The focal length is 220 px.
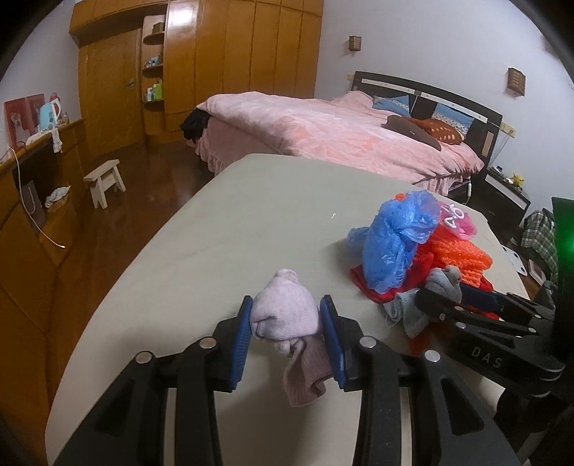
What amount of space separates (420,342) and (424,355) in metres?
0.114

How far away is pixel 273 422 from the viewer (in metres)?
0.106

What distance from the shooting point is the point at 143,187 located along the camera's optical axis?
1406 mm

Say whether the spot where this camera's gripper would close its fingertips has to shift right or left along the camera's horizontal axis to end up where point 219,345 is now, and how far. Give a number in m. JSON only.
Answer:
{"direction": "left", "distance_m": 0.026}

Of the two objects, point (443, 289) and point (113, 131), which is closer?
point (443, 289)

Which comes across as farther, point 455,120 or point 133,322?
point 455,120

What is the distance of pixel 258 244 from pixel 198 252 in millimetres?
65

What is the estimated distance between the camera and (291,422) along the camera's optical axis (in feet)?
0.350

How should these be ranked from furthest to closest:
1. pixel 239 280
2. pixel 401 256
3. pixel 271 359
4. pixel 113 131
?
pixel 113 131
pixel 239 280
pixel 401 256
pixel 271 359

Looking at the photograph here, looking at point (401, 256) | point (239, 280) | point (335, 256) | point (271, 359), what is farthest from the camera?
point (335, 256)

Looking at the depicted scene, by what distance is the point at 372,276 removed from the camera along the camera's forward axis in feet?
0.581

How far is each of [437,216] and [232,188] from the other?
0.280 metres

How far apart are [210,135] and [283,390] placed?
146.7cm

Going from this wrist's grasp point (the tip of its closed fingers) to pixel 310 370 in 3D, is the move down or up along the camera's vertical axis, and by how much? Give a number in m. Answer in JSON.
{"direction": "down", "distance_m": 0.027}

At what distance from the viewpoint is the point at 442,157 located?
2.741 feet

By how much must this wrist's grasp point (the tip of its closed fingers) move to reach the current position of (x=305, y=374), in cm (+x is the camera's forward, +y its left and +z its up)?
(-3.5, -0.9, -3.0)

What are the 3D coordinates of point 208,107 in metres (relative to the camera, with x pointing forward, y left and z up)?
(1.201, 0.526, 0.922)

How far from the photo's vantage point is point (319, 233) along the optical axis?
0.837 feet

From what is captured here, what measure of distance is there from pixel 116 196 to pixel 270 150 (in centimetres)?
141.1

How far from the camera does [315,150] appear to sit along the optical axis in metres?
0.531

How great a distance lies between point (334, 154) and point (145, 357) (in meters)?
0.576

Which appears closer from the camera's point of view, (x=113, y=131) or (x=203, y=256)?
(x=203, y=256)

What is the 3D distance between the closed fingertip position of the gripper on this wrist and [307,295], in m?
0.025

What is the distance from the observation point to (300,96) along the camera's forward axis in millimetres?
2895

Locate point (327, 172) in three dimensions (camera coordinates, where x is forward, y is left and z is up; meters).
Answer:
(0.398, -0.076, 0.138)

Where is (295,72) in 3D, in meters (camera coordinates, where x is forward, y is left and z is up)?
(2.567, -0.126, 2.582)

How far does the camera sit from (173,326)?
0.152 m
